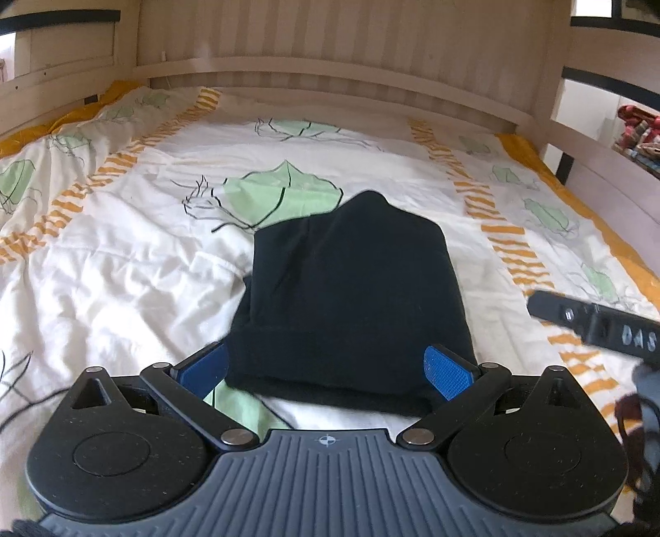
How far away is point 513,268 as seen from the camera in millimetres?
417

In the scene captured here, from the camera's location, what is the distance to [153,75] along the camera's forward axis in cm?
97.5

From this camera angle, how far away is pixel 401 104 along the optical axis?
1092mm

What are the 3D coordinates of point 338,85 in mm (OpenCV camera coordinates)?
(49, -766, 1074)

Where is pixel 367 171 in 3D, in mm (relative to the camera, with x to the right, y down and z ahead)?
(90, -226, 641)

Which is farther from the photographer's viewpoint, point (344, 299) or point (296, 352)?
point (344, 299)

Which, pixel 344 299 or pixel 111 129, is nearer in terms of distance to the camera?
pixel 344 299

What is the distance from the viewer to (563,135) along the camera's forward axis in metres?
0.848

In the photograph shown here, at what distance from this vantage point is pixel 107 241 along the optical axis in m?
0.351

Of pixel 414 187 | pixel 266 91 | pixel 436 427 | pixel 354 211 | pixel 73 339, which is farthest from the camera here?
pixel 266 91

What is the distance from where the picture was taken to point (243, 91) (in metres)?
1.057

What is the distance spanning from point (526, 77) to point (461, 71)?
333mm

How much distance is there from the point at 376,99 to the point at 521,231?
893 millimetres

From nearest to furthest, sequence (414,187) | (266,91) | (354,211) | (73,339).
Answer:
(73,339)
(354,211)
(414,187)
(266,91)

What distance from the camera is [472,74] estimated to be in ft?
3.227

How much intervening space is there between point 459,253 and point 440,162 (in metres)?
0.459

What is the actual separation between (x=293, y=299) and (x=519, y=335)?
26.5 cm

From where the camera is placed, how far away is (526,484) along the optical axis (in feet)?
0.126

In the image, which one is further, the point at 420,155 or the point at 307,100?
the point at 307,100

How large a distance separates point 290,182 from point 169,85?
1004 millimetres

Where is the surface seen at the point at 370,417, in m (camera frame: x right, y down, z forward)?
(0.034, 0.109, 0.217)

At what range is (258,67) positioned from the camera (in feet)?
3.295
